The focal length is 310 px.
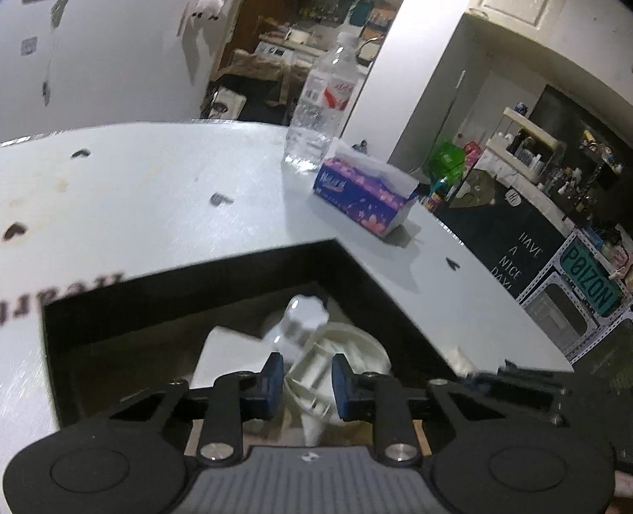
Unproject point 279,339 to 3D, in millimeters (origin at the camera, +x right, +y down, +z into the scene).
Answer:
(-25, 55, 203)

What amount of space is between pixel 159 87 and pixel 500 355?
1.145m

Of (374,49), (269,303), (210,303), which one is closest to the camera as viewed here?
(210,303)

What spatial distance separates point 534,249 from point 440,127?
91.5cm

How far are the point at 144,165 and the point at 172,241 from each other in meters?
0.154

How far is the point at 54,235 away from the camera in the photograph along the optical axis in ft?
0.693

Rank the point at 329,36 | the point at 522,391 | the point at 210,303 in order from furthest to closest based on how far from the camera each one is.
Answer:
the point at 329,36
the point at 210,303
the point at 522,391

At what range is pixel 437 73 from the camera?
1.360 m

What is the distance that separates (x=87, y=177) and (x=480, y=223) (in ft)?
5.124

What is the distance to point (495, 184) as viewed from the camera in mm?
1319

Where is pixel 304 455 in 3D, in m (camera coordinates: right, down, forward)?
(-0.002, 0.042, 0.056)

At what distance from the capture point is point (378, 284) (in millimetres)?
203

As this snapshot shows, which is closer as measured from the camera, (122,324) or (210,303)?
(122,324)

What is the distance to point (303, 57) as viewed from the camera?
2.087 meters

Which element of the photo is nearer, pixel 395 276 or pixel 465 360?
pixel 465 360

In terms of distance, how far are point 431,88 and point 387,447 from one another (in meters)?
1.770

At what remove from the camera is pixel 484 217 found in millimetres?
1387

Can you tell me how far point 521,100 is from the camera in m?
1.396

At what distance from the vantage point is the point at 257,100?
3.279ft

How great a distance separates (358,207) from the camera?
38.8 cm

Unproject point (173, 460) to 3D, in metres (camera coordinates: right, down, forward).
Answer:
(-0.030, 0.041, 0.049)

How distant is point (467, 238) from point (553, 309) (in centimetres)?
57.4

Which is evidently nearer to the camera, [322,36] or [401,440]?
[401,440]
